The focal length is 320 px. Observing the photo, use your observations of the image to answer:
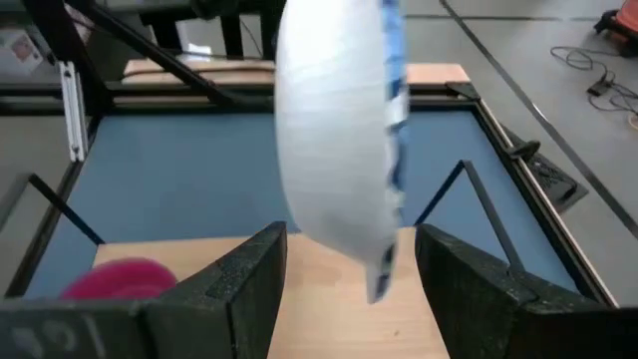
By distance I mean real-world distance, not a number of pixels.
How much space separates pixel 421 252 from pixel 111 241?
1.494 ft

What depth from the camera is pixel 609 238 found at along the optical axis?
1611 millimetres

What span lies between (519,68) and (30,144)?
10.194 feet

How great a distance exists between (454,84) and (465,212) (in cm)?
37.2

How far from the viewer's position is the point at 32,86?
1.885 ft

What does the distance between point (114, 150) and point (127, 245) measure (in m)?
0.21

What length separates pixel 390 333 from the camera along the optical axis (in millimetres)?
360

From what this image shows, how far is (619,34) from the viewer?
122.95 inches

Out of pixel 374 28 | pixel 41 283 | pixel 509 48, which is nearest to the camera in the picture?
pixel 374 28

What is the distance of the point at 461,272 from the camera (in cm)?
7.7

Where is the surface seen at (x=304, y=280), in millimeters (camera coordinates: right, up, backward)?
(-21, -121, -391)

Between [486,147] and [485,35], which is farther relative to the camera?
[485,35]

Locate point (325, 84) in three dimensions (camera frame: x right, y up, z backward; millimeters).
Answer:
(1, 32, -106)

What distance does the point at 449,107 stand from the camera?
712mm

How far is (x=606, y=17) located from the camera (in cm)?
324.3

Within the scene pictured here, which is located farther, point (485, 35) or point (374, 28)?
point (485, 35)

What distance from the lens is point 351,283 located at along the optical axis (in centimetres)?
39.3

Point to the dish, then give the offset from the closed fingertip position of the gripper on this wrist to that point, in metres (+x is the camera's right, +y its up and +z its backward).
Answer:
[339,130], offset (-0.005, 0.035, 0.004)
